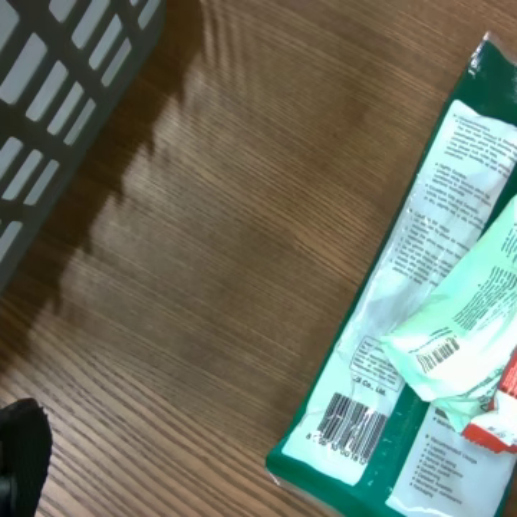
<question>To push the green packet at (371,453) away from the gripper, which side of it should your hand go on, left or right, as seen from the camera?</question>
<answer>Left</answer>
<question>In the camera's view, which way, right or left, should the green packet at (371,453) be pushed to move it away from the gripper?</question>
<answer>Right</answer>
